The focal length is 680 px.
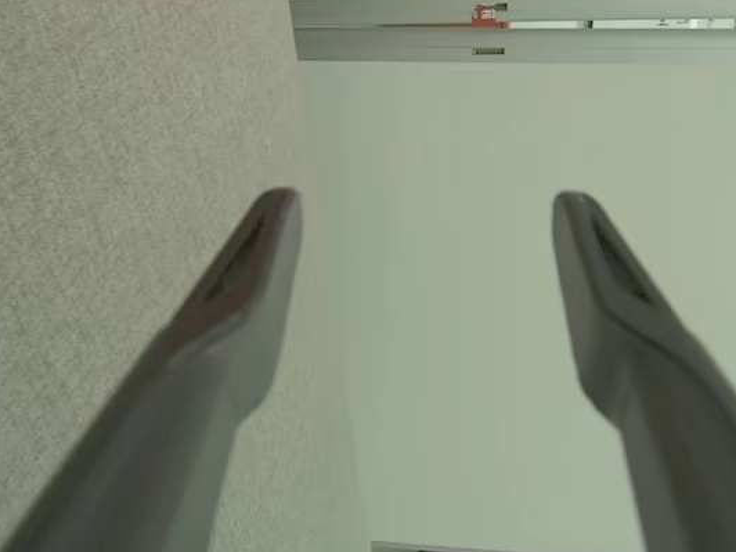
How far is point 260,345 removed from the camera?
0.09 m

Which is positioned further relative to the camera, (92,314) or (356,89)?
(356,89)

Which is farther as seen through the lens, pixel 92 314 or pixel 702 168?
pixel 702 168

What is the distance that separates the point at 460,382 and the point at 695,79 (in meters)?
0.56

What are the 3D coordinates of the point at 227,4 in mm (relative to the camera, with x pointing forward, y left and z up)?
(296, 64, 123)

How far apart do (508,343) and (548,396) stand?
0.12 metres

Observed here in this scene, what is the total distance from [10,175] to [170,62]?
0.301ft

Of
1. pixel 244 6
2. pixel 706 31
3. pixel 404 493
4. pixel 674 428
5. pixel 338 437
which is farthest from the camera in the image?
pixel 404 493

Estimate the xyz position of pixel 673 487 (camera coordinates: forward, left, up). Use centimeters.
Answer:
(7.2, -3.2, -2.2)

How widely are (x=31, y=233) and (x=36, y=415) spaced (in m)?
0.05

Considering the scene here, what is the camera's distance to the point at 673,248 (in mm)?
845

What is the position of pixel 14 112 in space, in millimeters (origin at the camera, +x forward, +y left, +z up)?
(177, 93, 43)

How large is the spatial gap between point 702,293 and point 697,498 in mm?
913

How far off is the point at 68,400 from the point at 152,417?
15.7 centimetres

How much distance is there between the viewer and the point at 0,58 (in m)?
0.17

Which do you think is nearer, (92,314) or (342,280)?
(92,314)

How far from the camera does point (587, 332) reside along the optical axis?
9.2cm

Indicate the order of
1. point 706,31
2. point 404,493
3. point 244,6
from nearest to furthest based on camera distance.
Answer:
1. point 244,6
2. point 706,31
3. point 404,493

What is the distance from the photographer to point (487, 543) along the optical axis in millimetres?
1315

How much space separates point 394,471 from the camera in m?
1.22

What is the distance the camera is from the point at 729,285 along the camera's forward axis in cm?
86.8

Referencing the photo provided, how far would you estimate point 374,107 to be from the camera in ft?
2.58

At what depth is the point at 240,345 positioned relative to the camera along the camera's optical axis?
84 mm
